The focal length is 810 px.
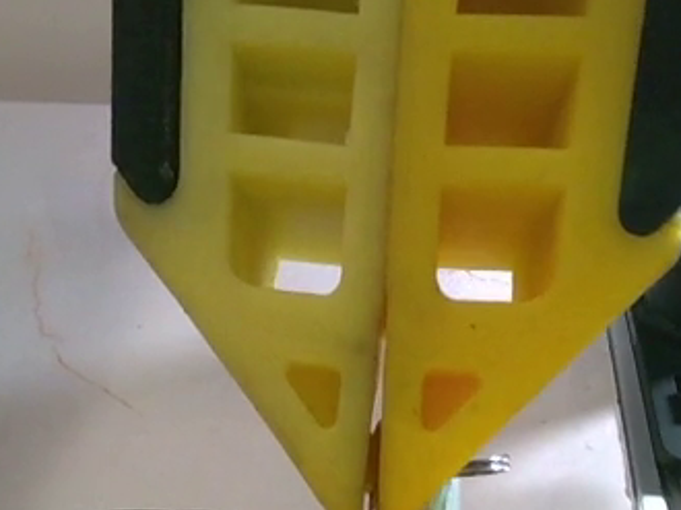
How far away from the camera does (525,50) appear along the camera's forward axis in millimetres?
69

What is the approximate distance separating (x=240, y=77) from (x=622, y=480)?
0.995 ft

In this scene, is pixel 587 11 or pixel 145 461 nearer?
pixel 587 11

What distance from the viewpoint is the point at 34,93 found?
2.453ft

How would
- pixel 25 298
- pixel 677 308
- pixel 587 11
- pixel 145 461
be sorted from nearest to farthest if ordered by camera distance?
pixel 587 11, pixel 145 461, pixel 677 308, pixel 25 298

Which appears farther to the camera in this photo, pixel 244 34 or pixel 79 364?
pixel 79 364

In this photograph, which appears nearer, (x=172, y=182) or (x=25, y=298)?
(x=172, y=182)

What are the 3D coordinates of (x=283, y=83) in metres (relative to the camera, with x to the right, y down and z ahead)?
(-0.005, -0.016, 0.075)

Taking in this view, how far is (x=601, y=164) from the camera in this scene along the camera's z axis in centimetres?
7.0

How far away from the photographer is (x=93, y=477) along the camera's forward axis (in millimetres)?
338

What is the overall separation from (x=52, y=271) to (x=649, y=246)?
0.434m

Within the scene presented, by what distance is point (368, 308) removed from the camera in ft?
0.243

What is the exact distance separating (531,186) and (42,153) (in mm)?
558

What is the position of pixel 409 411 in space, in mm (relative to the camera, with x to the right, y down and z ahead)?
(6, 15, 75)

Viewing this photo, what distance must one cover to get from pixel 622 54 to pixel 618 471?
0.983 feet

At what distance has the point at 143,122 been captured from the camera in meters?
0.073

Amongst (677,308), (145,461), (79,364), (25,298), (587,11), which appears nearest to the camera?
(587,11)

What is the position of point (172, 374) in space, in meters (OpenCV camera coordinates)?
(-0.081, 0.058, 0.389)

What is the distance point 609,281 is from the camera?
71 millimetres

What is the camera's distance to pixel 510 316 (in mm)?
73

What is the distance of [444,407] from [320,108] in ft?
0.100

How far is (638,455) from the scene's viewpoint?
1.112 ft
